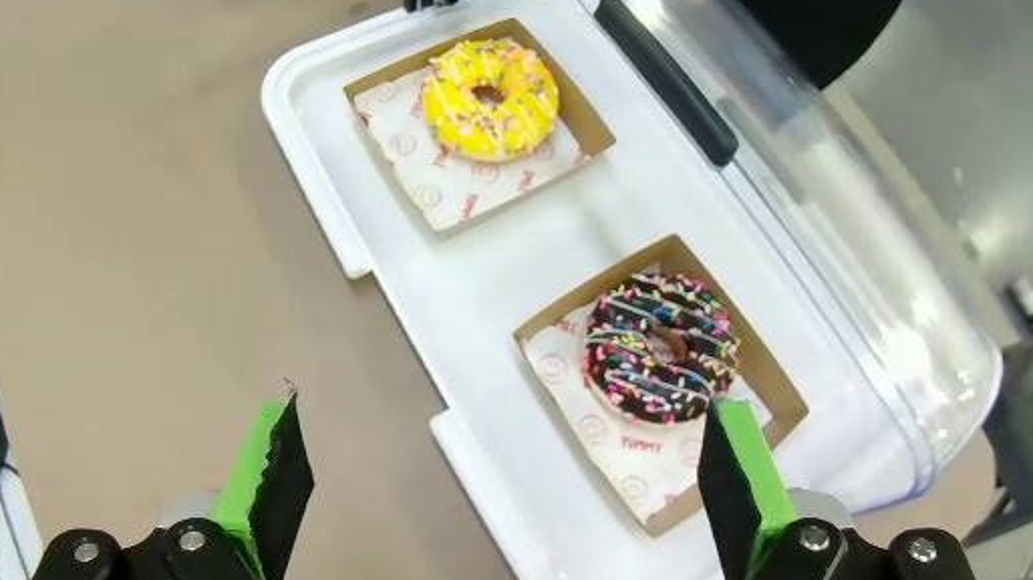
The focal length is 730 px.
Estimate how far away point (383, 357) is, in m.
0.43
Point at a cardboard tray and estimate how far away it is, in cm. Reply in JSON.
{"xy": [619, 431], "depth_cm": 42.1}
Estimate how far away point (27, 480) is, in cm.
37.2
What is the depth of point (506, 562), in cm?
38.4
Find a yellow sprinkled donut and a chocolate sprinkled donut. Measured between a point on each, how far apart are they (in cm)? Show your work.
Yellow sprinkled donut: at (490, 93), depth ≈ 50.3 cm
Chocolate sprinkled donut: at (659, 331), depth ≈ 41.4 cm
Difference in the image plane ≈ 18.1 cm
Depth difference = 50.3 - 41.4 = 8.9 cm
Distance = √(difference in the image plane² + depth difference²) = √(18.1² + 8.9²) = 20.2 cm
